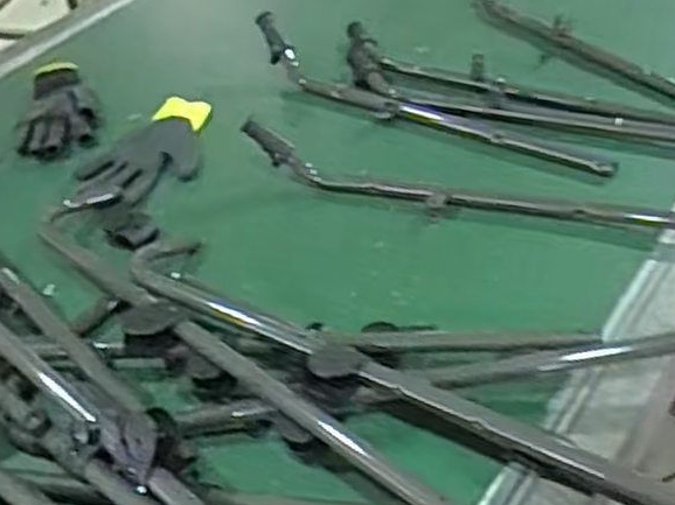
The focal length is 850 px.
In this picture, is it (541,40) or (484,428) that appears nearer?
(484,428)

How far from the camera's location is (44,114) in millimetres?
1170

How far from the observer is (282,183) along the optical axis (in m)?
1.034

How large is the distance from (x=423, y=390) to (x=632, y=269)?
11.44 inches

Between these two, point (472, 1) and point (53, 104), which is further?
point (472, 1)

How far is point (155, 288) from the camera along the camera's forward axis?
0.824 meters

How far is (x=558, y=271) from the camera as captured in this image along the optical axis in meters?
0.864

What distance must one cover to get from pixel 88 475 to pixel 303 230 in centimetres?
39.1

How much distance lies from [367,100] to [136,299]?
17.61 inches

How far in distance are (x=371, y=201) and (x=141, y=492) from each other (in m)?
0.448

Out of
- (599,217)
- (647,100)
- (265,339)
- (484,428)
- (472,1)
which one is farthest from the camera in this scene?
(472,1)

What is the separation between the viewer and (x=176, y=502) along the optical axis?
0.639m

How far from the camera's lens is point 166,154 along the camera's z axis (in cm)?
110.2

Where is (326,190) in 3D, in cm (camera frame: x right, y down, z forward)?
(-1.3, -7.3, 101.5)

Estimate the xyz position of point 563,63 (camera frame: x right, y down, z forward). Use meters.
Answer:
(0.297, -0.249, 1.109)

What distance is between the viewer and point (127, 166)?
1.090m

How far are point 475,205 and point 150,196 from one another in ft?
1.281

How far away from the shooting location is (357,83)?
116.2 centimetres

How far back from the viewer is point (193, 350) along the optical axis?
2.536 ft

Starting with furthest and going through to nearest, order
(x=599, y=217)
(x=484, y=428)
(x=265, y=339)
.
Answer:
1. (x=599, y=217)
2. (x=265, y=339)
3. (x=484, y=428)

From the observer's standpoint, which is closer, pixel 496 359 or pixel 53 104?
pixel 496 359

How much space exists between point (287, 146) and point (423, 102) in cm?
20.2

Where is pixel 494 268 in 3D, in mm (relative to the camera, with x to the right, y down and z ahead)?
(164, 17, 877)
